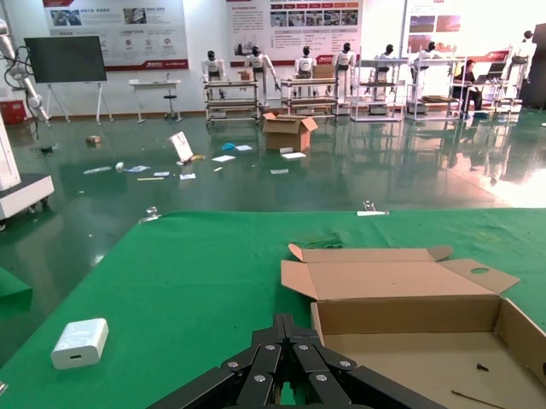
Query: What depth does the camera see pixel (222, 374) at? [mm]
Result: Approximately 114 millimetres.
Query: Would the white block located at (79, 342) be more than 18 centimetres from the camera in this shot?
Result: Yep.
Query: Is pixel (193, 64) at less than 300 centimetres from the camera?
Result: Nope.
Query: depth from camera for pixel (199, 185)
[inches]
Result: 120 inches.
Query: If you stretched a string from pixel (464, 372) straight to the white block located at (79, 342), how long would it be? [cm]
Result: Straight line: 48 centimetres.
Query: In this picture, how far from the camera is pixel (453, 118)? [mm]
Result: Maybe 5228 millimetres.
